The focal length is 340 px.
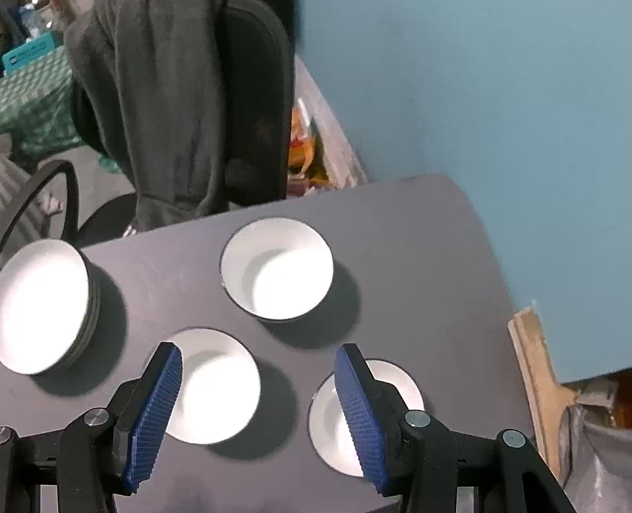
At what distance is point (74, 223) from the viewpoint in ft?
1.978

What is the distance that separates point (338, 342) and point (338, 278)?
0.071 m

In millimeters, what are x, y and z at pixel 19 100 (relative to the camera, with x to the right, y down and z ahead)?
(-1189, -679, 928)

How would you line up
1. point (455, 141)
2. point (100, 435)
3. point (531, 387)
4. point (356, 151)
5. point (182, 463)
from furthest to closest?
point (356, 151), point (455, 141), point (531, 387), point (182, 463), point (100, 435)

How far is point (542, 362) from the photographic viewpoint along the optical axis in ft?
1.045

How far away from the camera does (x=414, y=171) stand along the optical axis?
1.869 ft

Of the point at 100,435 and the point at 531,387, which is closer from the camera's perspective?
the point at 100,435

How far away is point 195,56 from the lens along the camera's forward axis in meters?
0.368

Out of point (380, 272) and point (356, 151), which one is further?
point (356, 151)

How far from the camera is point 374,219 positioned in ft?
1.374

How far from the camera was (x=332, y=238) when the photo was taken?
1.317 ft

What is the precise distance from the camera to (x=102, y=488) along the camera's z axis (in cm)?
4.8

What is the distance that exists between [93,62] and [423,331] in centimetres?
58.5

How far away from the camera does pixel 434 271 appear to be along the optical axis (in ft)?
1.304

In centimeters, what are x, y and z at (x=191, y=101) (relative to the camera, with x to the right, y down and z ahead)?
(-16.5, -21.8, 42.2)

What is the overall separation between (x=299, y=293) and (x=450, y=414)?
0.215m

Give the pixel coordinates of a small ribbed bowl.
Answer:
[342,421]

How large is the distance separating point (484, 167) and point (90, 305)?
0.485m
